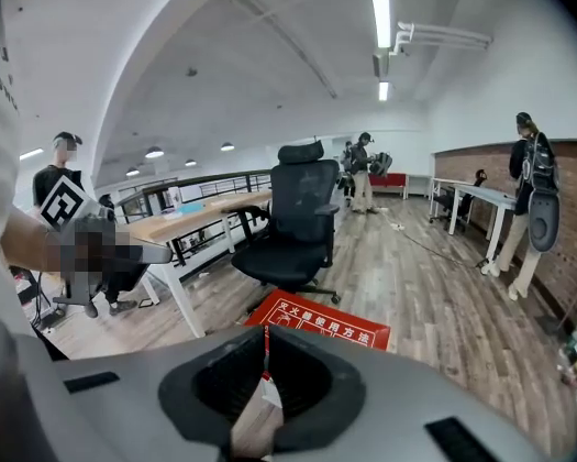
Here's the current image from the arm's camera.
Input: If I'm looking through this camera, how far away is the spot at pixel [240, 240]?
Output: Looks like 228.1 cm.
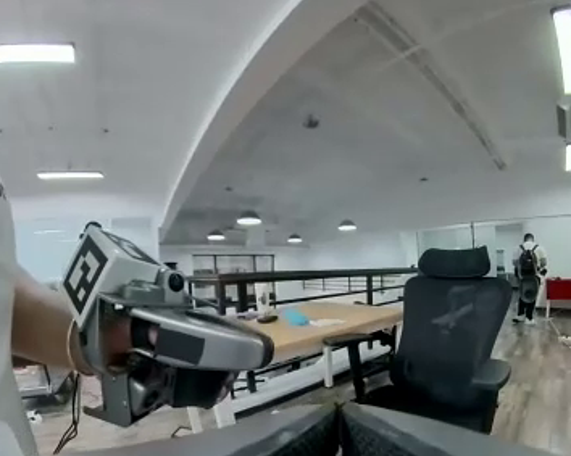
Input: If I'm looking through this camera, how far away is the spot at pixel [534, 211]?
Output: Looks like 363.6 cm.
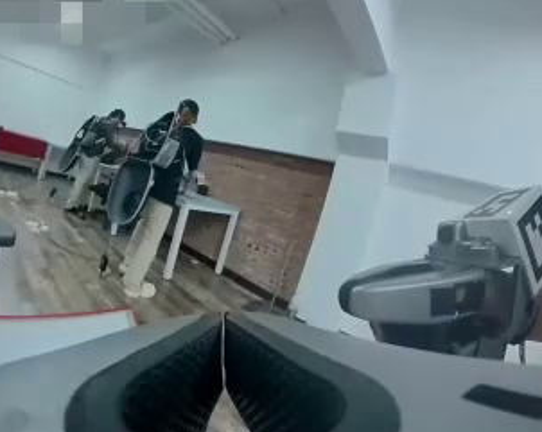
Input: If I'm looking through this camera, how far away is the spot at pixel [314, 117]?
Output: Looks like 243.5 cm.
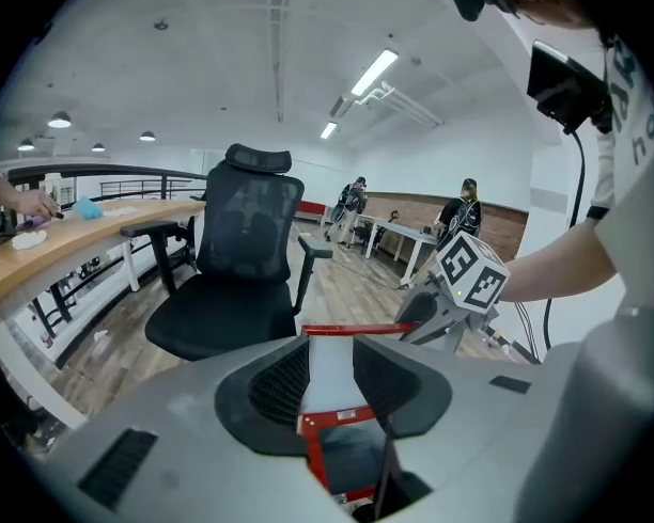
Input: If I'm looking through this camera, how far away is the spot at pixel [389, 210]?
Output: Looks like 352.5 cm.
